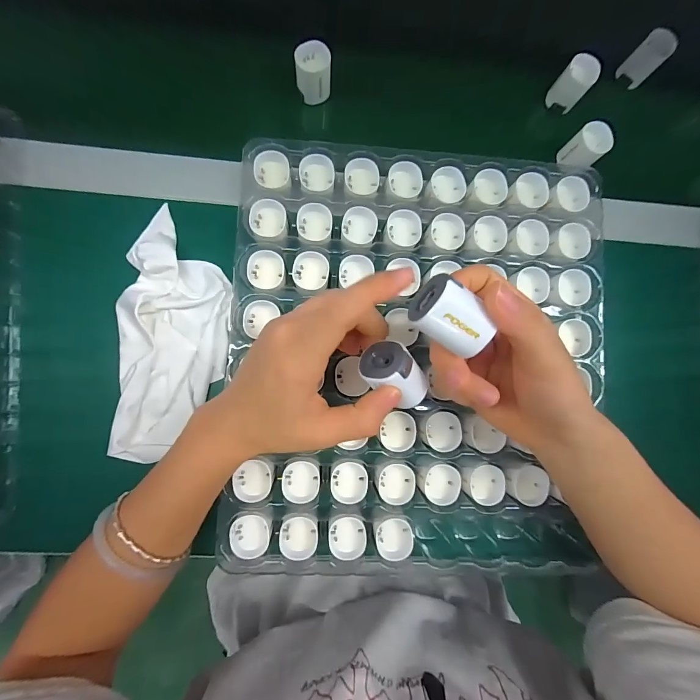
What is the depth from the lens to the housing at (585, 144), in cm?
32.3
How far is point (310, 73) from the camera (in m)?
0.297
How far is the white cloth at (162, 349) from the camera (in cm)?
28.2
